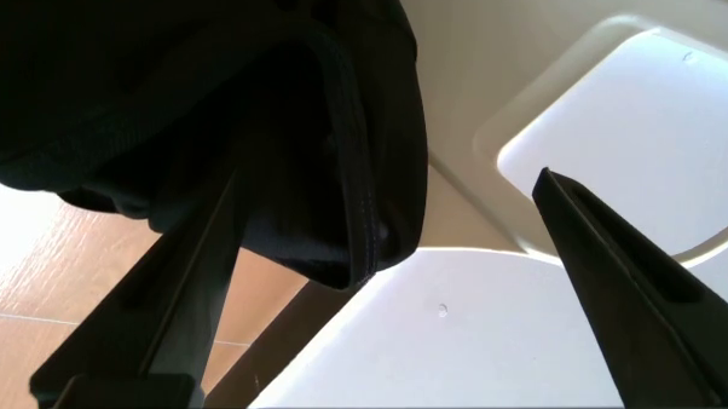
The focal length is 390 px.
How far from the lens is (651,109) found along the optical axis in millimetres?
433

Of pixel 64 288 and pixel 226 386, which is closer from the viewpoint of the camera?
pixel 64 288

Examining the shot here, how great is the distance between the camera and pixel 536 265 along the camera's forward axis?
46.0 cm

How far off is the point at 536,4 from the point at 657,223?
283 millimetres

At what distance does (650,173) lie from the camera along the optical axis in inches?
16.27

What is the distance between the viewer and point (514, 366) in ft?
1.440

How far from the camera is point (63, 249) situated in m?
0.488

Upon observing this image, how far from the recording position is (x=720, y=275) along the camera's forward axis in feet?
1.146

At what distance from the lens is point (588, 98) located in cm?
48.5

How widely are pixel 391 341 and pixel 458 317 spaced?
0.367 feet

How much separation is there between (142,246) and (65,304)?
13.9cm

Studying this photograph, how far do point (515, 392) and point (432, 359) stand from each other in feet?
0.364

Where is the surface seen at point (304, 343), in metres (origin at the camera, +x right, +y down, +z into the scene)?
(-0.101, 0.238, 0.675)

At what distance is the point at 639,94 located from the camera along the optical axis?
1.467 feet

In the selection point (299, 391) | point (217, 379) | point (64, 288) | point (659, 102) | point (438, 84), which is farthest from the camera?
point (217, 379)

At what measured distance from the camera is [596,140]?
1.510 ft

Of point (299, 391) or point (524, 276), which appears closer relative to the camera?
point (524, 276)

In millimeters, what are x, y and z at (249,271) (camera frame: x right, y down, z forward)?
(-183, 108, 635)

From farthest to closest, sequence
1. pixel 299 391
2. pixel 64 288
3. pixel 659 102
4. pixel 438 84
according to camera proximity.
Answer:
1. pixel 299 391
2. pixel 64 288
3. pixel 659 102
4. pixel 438 84

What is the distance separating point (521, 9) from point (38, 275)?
0.610 metres

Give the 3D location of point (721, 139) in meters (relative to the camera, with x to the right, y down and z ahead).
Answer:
(0.353, -0.064, 0.381)

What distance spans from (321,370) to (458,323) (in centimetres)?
25.8

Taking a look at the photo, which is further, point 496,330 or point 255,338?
point 255,338
